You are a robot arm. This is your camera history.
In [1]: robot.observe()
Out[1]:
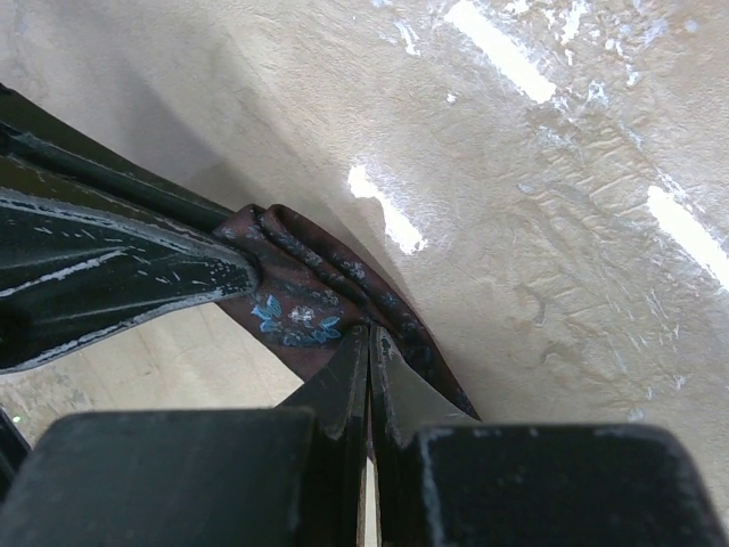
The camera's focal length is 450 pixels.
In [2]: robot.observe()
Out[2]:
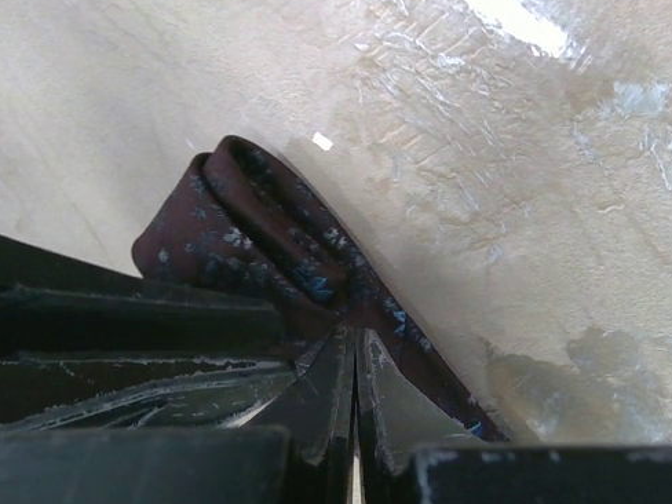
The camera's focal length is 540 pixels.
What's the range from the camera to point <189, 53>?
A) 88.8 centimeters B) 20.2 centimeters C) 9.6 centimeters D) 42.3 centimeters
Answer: B
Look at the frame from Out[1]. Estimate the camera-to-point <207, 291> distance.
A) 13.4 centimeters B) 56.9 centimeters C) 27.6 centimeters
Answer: A
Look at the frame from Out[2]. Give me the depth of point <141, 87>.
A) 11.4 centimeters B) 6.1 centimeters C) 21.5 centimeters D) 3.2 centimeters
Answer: C
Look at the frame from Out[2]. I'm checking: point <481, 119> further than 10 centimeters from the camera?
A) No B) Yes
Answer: B
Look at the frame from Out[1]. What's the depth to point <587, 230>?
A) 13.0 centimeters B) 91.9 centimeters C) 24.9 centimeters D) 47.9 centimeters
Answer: A
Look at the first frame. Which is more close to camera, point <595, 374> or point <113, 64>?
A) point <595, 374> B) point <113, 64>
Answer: A
